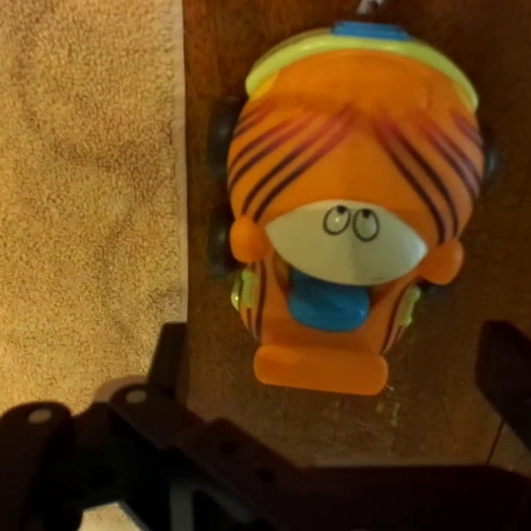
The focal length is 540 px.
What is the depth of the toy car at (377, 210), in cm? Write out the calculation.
Actual size ≈ 7.1 cm
Edge pixels: (227, 194), (468, 220)
Apparent size = √((468 − 227)² + (220 − 194)²) = 242 px
Depth = focal length × actual size ÷ apparent size = 540 × 7.1 ÷ 242 = 15.8 cm
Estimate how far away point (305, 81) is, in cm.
15.7
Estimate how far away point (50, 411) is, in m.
0.11
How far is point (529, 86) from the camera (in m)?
0.18
